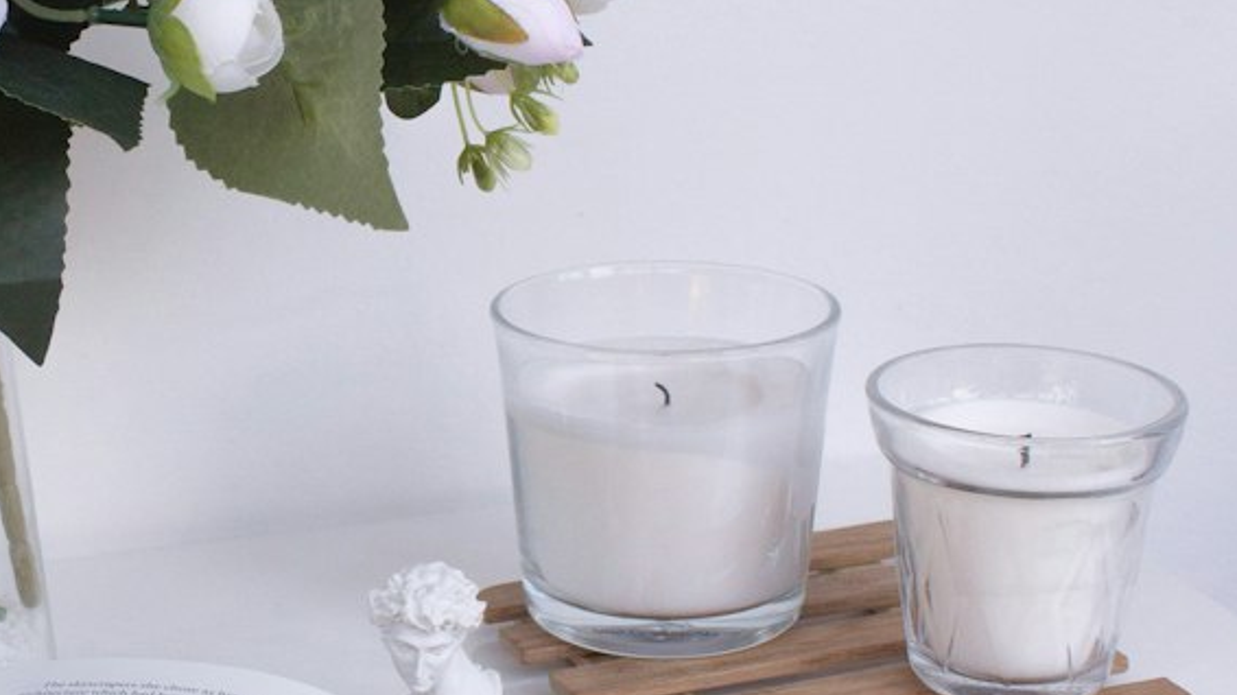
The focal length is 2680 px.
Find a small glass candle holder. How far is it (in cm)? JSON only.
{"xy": [1017, 510], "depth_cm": 64.2}
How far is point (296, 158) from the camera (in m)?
0.580
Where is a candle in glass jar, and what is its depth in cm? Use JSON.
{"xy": [663, 484], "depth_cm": 67.7}
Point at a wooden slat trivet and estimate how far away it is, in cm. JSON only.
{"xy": [818, 687], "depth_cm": 67.2}
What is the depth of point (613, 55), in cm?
82.0
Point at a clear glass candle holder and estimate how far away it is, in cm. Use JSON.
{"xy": [663, 449], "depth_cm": 67.0}
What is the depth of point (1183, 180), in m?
0.855
